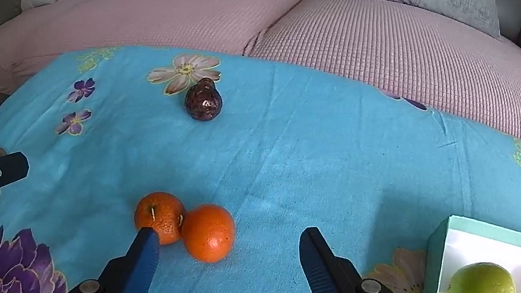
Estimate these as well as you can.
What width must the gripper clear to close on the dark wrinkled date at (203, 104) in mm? approx. 33 mm
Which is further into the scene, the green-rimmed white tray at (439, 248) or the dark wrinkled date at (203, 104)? the dark wrinkled date
